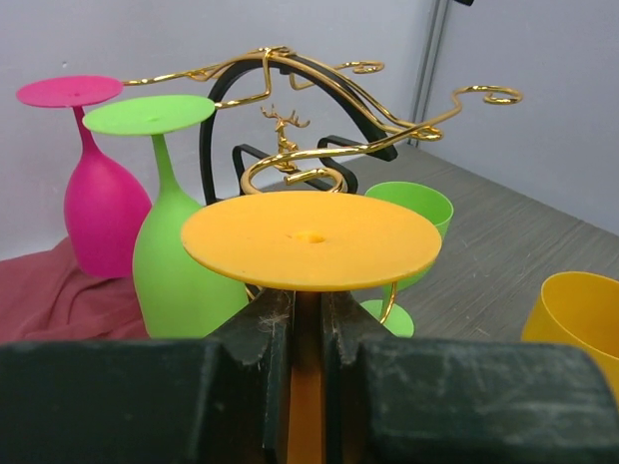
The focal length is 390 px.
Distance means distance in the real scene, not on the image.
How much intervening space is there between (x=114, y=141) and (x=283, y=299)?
0.528m

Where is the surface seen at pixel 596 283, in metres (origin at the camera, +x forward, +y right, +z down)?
(0.291, 0.216, 0.039)

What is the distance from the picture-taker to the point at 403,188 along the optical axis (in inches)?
15.63

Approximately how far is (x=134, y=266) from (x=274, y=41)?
486mm

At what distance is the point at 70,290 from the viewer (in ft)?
1.431

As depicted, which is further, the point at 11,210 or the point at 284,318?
the point at 11,210

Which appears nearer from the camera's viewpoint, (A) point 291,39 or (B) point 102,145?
(B) point 102,145

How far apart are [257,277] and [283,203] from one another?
1.99 inches

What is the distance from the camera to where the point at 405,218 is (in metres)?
0.124

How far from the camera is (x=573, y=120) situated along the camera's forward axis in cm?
69.1

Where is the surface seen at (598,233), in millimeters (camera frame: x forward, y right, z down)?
(646, 484, 3)

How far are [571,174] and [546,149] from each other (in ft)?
0.213

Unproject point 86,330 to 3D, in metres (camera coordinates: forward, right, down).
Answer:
(0.376, -0.216, 0.096)

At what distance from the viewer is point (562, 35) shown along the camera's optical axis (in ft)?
2.179

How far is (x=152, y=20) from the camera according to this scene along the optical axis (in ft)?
1.648

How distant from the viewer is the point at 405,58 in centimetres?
83.0

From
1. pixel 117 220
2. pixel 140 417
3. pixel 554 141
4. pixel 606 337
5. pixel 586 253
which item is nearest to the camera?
pixel 140 417

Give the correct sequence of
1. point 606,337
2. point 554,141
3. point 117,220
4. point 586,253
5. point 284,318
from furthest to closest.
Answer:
point 554,141 → point 586,253 → point 117,220 → point 606,337 → point 284,318

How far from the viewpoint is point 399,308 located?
47.6 centimetres

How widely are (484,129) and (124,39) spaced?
695 millimetres

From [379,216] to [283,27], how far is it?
593mm

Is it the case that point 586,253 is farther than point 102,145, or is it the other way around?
point 586,253

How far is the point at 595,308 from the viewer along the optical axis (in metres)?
0.301
